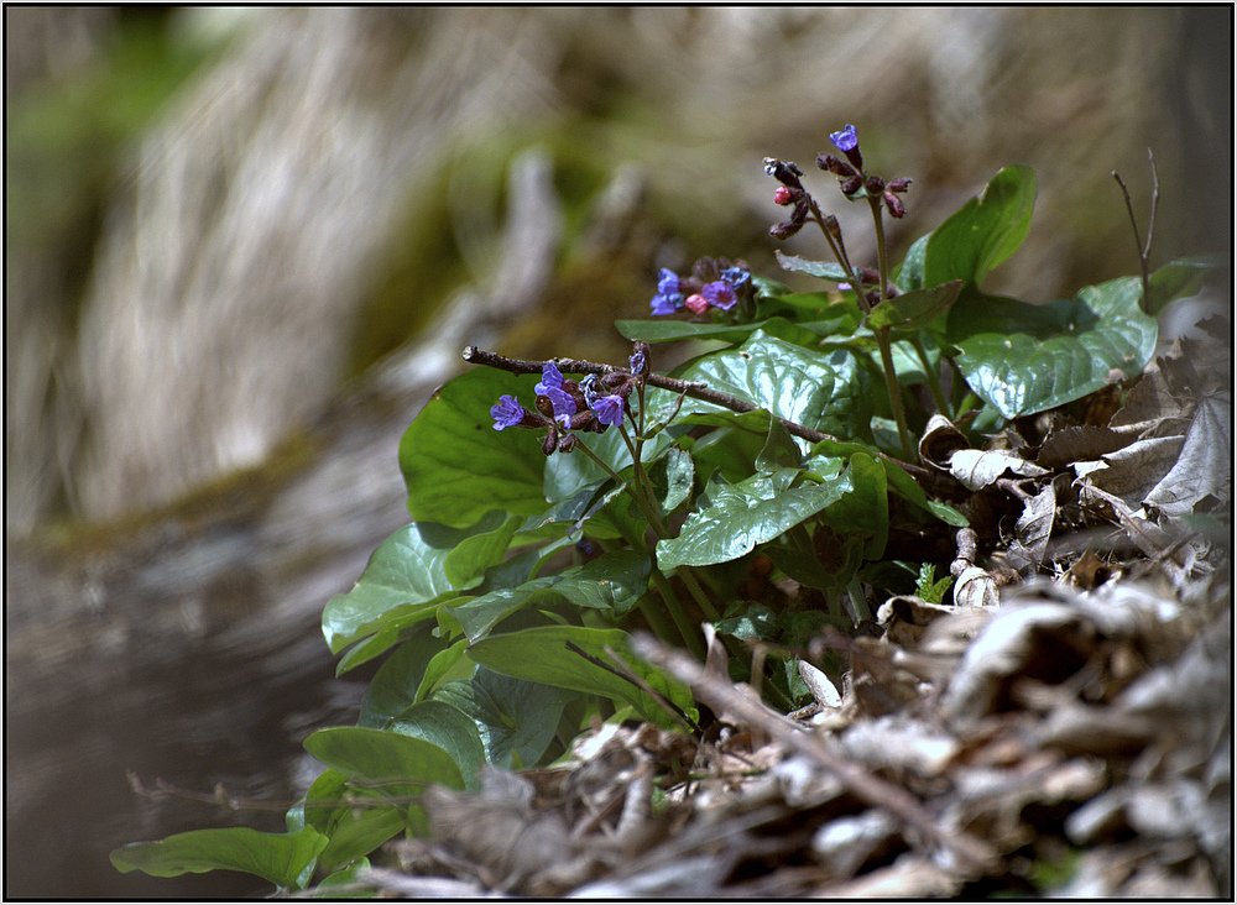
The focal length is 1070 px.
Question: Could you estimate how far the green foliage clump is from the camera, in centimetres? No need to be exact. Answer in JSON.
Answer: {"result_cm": 35}

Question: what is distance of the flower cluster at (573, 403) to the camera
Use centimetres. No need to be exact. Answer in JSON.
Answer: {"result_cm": 34}

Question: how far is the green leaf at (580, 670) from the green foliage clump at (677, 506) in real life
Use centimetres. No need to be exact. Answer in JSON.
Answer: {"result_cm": 6}

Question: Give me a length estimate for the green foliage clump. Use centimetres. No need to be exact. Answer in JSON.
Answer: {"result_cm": 43}

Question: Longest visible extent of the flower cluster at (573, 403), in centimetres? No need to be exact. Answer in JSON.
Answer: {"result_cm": 5}

